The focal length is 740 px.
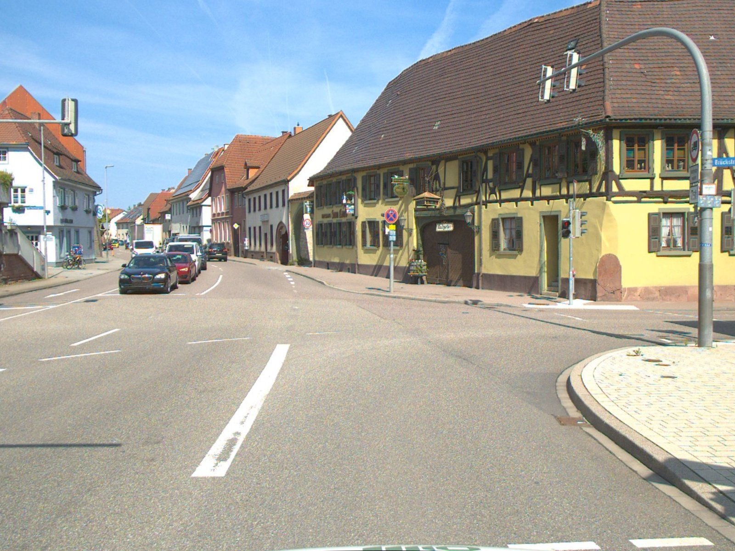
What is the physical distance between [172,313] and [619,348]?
43.5 feet

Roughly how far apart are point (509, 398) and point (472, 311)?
15.0 m

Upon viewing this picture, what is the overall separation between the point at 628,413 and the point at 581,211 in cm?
2229

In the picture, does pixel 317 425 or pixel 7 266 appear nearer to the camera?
pixel 317 425

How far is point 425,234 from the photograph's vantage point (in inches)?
1517

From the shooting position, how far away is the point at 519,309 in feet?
82.8

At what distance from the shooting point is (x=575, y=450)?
645cm

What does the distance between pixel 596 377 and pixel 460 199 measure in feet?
85.1

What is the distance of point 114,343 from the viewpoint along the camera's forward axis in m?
14.5

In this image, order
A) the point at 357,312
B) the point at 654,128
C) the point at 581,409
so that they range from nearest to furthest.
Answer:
the point at 581,409, the point at 357,312, the point at 654,128

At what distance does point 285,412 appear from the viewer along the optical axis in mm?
7995

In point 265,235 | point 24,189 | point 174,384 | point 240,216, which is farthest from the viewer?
point 240,216

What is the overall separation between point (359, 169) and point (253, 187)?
3083 centimetres

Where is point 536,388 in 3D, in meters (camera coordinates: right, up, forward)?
(2.18, -1.39, 9.55)

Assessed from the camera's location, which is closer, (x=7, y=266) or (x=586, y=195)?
(x=586, y=195)

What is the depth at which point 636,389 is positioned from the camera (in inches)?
347

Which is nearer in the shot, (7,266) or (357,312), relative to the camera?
(357,312)

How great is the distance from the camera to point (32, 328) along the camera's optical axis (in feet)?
56.7

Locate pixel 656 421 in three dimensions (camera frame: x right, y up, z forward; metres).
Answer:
(2.77, -1.33, 7.06)

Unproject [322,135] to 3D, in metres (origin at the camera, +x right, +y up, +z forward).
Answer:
(-3.57, 10.66, 59.34)

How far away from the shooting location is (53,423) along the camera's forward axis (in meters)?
7.32

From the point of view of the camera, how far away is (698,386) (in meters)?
8.98

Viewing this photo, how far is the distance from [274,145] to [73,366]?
6912cm
